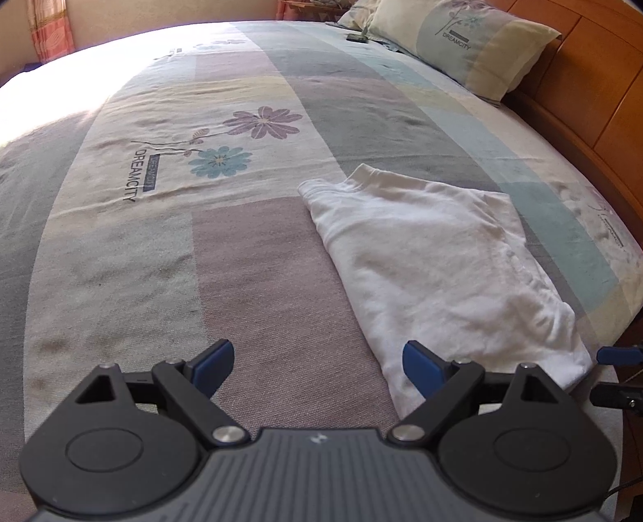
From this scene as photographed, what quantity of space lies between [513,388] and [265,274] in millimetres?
192

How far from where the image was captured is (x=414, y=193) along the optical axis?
0.306 metres

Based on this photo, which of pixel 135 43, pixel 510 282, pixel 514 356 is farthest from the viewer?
pixel 135 43

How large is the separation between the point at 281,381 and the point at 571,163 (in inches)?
36.15

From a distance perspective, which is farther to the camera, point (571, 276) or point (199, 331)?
point (571, 276)

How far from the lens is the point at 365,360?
200 millimetres

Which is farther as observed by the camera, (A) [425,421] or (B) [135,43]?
(B) [135,43]

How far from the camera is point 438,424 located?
2.39 inches

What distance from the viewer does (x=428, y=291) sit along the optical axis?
226 mm

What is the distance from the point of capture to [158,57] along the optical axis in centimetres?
56.2

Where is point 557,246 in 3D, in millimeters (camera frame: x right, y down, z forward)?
(336, -23, 337)

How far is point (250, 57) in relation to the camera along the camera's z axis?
58.0 centimetres

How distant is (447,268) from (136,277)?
25.5 centimetres

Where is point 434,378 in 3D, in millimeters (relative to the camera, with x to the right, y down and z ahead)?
(45, 46, 109)

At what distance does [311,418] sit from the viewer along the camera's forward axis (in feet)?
0.562

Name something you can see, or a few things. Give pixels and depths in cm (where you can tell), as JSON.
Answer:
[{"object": "pillow", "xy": [466, 41], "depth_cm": 63.7}, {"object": "patchwork bedspread", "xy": [224, 250], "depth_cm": 24.0}, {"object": "wooden headboard", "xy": [589, 78]}]

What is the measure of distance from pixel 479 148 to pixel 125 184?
0.541m

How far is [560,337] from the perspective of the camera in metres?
0.221
